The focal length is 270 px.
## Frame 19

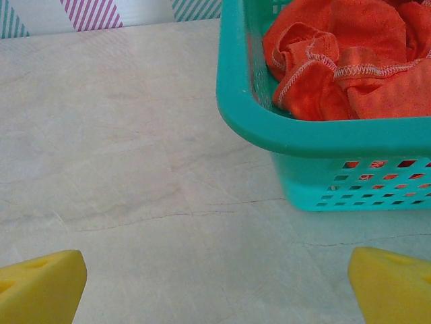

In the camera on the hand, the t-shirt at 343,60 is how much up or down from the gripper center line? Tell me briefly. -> Roughly 5.6cm up.
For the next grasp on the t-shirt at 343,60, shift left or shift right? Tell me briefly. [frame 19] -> Confirmed: right.
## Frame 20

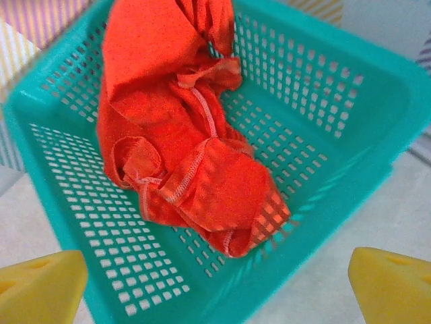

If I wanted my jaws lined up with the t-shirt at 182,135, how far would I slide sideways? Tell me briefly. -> Something like 3.6cm to the left.
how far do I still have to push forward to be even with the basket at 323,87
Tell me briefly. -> About 16.0cm, forward only.
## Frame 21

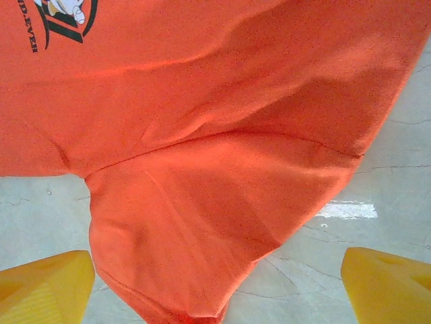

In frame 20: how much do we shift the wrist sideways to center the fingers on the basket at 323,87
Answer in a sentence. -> It comes to 9.2cm to the right.
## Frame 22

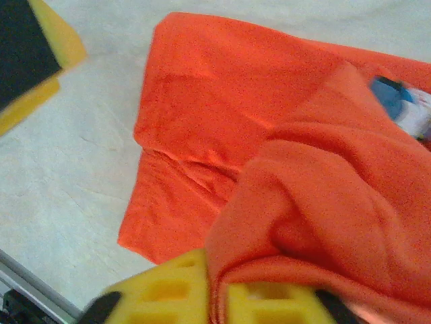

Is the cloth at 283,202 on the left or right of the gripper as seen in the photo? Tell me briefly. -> Should be right.
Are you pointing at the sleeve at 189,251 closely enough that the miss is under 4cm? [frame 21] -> no
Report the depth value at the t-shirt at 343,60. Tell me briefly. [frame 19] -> Close to 18.1cm.
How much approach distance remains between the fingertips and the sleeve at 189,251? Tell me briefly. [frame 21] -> 6.3cm in the pointing direction.
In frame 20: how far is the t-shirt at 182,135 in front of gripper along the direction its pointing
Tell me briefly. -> Approximately 21.2cm.
